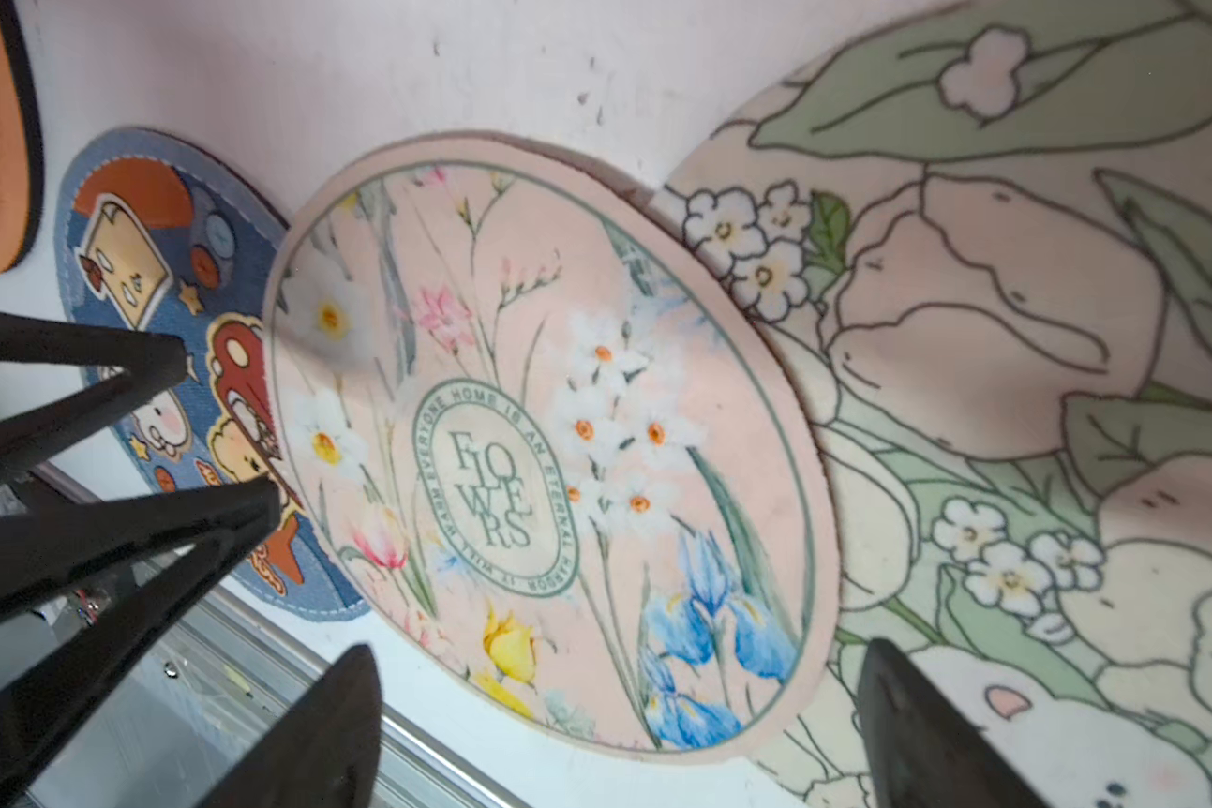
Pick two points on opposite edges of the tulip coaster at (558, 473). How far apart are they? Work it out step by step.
Real size ≈ 18.1 cm
Edge pixels: (291, 232), (823, 671)
Size in the image = √((823 − 291)² + (671 − 232)²) = 690 px
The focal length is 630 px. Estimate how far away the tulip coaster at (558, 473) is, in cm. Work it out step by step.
Depth = focal length × real size ÷ size in the image = 630 × 18.1 ÷ 690 = 16.5 cm
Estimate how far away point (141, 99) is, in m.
0.199
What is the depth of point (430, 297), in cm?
17.0
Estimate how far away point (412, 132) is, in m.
0.156
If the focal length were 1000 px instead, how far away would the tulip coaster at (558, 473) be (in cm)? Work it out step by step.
Depth = focal length × real size ÷ size in the image = 1000 × 18.1 ÷ 690 = 26.2 cm
